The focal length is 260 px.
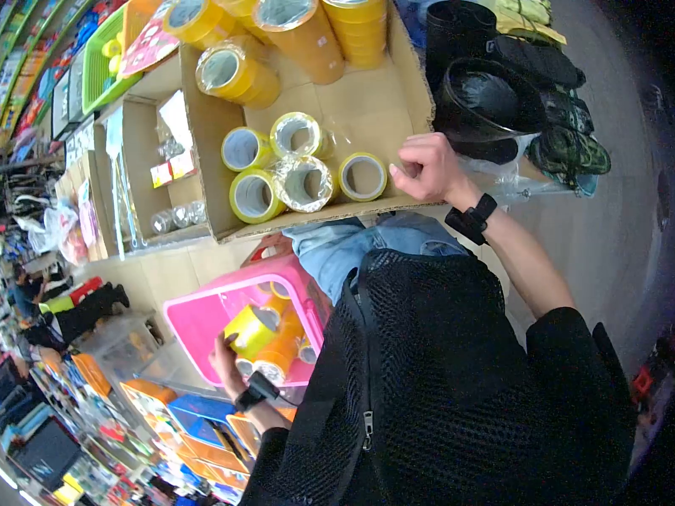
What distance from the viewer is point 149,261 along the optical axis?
1.561 m

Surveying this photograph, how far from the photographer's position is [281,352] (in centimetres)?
79.9

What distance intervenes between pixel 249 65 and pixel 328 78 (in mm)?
174

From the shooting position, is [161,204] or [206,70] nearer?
[206,70]

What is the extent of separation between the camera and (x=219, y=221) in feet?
1.394

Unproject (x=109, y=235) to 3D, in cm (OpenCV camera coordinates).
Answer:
(-71.8, -5.7, 59.6)

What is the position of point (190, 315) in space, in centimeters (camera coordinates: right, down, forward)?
(-53.8, 23.7, 84.1)

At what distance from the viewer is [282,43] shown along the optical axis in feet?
1.019

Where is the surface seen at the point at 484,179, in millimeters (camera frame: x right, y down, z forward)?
(320, -154, 480)

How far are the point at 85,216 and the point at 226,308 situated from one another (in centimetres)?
67.5

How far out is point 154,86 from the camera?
0.423 meters

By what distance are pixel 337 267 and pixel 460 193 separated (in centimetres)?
31.3

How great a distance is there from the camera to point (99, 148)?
51.2cm

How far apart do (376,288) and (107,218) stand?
2.699 ft

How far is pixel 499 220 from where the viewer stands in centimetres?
28.3

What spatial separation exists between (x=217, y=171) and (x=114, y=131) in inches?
20.91

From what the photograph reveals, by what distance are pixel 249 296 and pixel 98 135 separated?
0.825m

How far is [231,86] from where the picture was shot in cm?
34.8

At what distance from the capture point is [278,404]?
0.449 metres
